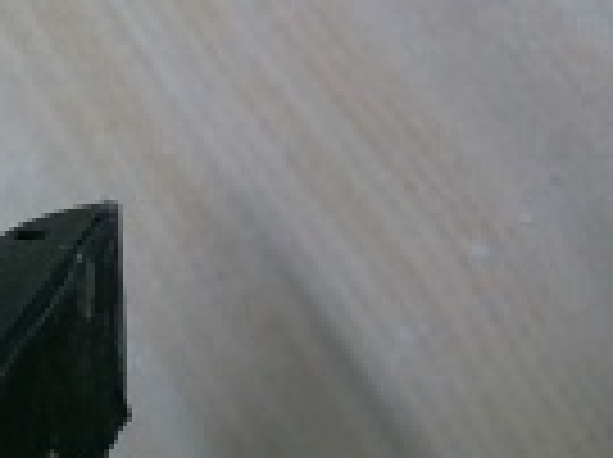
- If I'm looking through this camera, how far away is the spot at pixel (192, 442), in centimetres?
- I'd estimate 12.2 cm.
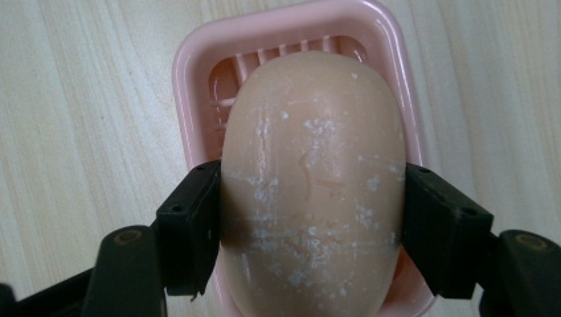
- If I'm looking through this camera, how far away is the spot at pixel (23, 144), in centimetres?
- I'd estimate 14.1 cm.
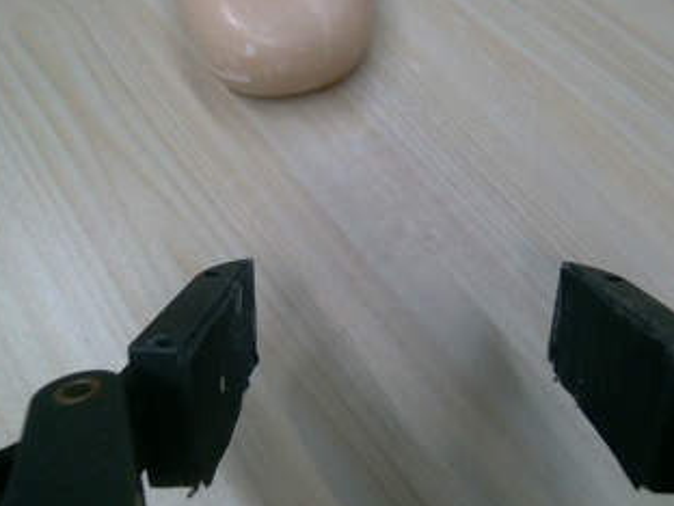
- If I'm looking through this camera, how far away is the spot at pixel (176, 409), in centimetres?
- I'd estimate 6.5 cm.
